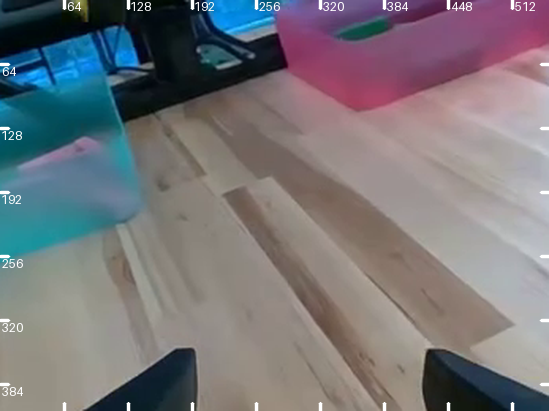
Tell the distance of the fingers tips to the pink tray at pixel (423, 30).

I'd put it at 17 inches.

